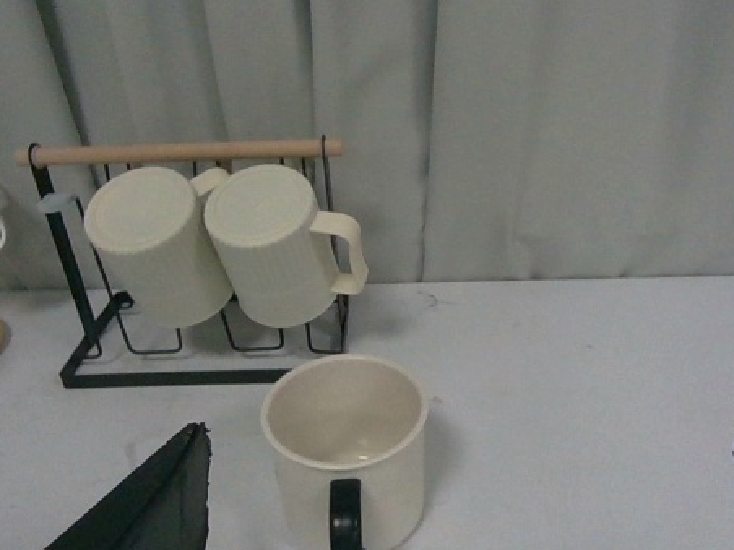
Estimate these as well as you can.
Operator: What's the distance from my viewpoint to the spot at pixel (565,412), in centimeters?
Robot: Around 46.9 centimeters.
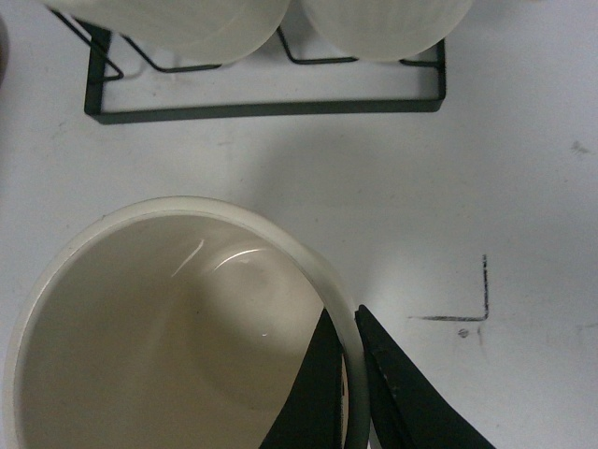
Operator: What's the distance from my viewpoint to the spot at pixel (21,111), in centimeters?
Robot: Around 25.8 centimeters.
